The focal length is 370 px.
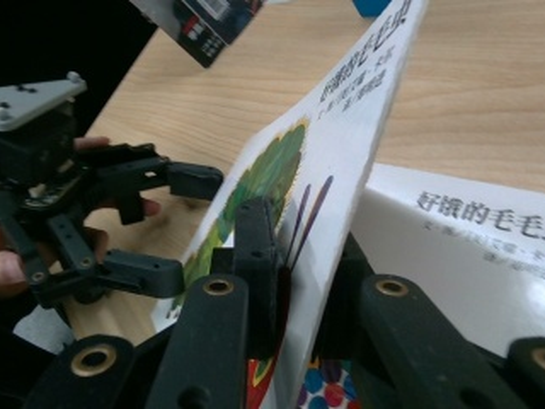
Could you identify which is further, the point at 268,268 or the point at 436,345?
the point at 268,268

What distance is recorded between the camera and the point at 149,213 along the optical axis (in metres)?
0.289

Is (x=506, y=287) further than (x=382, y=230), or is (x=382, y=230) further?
(x=382, y=230)

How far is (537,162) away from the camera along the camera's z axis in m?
0.151

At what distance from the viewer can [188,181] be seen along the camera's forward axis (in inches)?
10.11

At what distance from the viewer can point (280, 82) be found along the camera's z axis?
28.0cm

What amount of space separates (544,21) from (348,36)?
11.2 cm

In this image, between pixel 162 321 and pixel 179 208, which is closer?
pixel 162 321

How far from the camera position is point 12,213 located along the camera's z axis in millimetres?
197

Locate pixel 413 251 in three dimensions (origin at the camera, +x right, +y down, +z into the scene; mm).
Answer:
(60, 20, 163)

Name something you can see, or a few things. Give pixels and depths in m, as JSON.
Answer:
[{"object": "white title page", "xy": [486, 256], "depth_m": 0.146}]

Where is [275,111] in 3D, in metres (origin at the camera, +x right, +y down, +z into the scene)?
(0.001, -0.067, 0.267)

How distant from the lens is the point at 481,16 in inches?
7.77

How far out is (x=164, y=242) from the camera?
27.9cm

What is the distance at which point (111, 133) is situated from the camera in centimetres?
45.6

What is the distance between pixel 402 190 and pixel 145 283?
0.447ft
